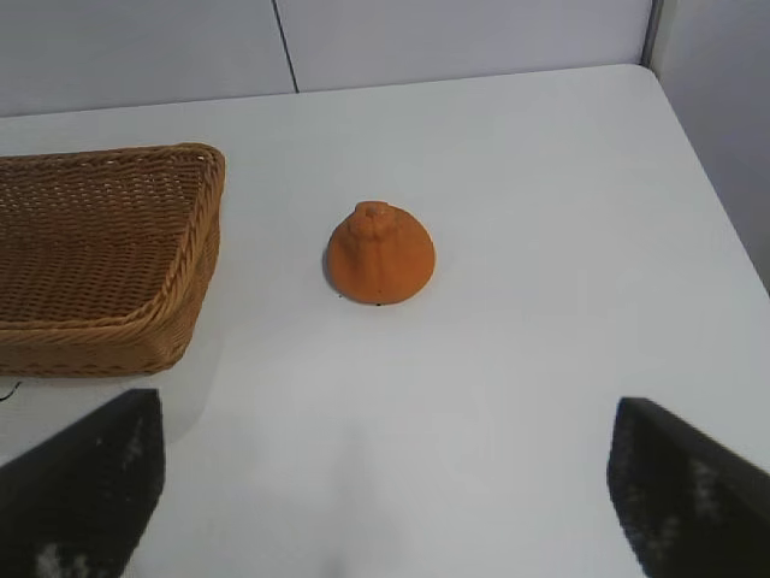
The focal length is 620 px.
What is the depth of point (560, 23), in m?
0.697
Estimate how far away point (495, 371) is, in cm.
46.4
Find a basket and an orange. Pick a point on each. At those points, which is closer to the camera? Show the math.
Basket: at (110, 253), depth ~ 57.8 cm
Orange: at (381, 253), depth ~ 49.8 cm
Comparison: 49.8 < 57.8
Closer to the camera: orange
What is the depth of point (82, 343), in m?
0.420
